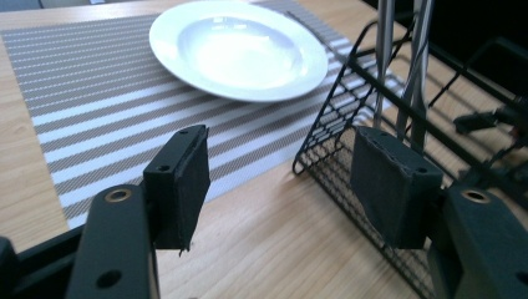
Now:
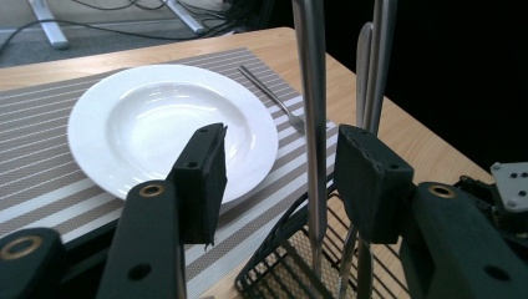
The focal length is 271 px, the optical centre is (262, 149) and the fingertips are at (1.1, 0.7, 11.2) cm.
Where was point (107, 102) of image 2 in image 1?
[177, 26]
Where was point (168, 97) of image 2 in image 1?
[229, 27]
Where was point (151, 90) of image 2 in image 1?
[214, 19]
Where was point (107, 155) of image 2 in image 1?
[182, 62]
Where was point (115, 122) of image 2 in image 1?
[184, 41]
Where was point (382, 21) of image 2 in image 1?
out of view
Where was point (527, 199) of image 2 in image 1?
out of view
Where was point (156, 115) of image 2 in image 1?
[218, 41]
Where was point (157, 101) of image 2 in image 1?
[219, 29]
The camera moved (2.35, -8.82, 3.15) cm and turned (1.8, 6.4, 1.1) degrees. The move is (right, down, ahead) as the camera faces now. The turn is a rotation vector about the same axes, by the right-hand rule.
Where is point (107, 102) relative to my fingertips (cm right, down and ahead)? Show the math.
Same point in image 1: (177, 26)
Lens distortion: small
Corrected for the turn = (177, 26) rotated by (-1.8, -6.4, -1.1) degrees = (141, 33)
Disparity in y = 33 − 102 = -69 px
Pixels from centre = 33 − 149 = -116 px
Depth = (focal length × move down − pixels from centre × move ahead) ÷ disparity = (271 × (-8.82) − (-116) × 3.15) ÷ (-69) = (-2390.22 − (-365.4)) ÷ (-69) = -2024.82 ÷ (-69) = 29.3 cm
Right of the camera = (x − centre x) × depth ÷ focal length = (107 − 262) × 29.3 ÷ 271 = -16.8 cm
Down from the camera = (y − centre y) × depth ÷ focal length = (102 − 149) × 29.3 ÷ 271 = -5.1 cm
From the fingertips = (right, down, depth) − fingertips = (-16.8, -5.1, 29.3) − (1.1, 0.7, 11.2) = (-17.9, -5.8, 18.1) cm
If I closed now, would that point be between the fingertips? no
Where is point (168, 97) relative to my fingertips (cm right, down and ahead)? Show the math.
Same point in image 1: (229, 27)
Lens distortion: small
Corrected for the turn = (229, 27) rotated by (-1.8, -6.4, -1.1) degrees = (196, 36)
Disparity in y = 36 − 97 = -61 px
Pixels from centre = 36 − 149 = -113 px
Depth = (focal length × move down − pixels from centre × move ahead) ÷ disparity = (271 × (-8.82) − (-113) × 3.15) ÷ (-61) = (-2390.22 − (-355.95)) ÷ (-61) = -2034.27 ÷ (-61) = 33.3 cm
Right of the camera = (x − centre x) × depth ÷ focal length = (168 − 262) × 33.3 ÷ 271 = -11.6 cm
Down from the camera = (y − centre y) × depth ÷ focal length = (97 − 149) × 33.3 ÷ 271 = -6.4 cm
From the fingertips = (right, down, depth) − fingertips = (-11.6, -6.4, 33.3) − (1.1, 0.7, 11.2) = (-12.7, -7.1, 22.1) cm
If I closed now, would that point be between the fingertips? no
